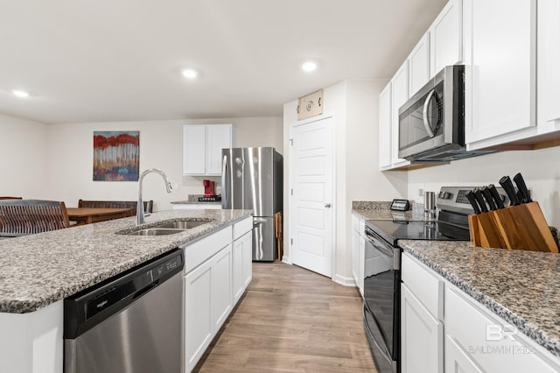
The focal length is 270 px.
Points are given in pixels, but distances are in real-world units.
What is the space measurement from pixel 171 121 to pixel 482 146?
203 inches

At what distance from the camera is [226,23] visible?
2.14 m

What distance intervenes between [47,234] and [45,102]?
3886mm

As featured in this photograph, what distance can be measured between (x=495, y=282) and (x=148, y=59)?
3174 millimetres

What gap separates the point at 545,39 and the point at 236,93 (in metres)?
3.33

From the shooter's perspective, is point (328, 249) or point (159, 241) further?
point (328, 249)

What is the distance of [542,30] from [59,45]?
11.0 feet

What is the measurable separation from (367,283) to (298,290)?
122 centimetres

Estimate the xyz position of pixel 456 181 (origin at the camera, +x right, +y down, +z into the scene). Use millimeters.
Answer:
(1372, -37, 2100)

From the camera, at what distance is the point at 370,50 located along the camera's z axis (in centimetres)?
255

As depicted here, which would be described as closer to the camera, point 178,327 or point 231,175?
point 178,327

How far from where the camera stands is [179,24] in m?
2.13

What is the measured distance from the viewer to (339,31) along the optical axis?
2236 mm

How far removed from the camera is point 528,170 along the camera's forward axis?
53.9 inches

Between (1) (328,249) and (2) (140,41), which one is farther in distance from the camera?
(1) (328,249)

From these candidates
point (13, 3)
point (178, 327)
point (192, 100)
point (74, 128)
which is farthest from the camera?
point (74, 128)

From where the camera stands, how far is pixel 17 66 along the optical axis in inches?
113

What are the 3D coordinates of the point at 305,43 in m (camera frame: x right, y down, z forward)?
(0.23, -1.28, 2.42)

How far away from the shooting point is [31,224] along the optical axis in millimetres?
3000

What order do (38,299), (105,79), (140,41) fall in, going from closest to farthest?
(38,299) → (140,41) → (105,79)

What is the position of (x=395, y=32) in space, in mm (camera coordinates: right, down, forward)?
(965, -1287, 2262)

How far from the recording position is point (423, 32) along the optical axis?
2.26 m

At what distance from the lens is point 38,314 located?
0.66m
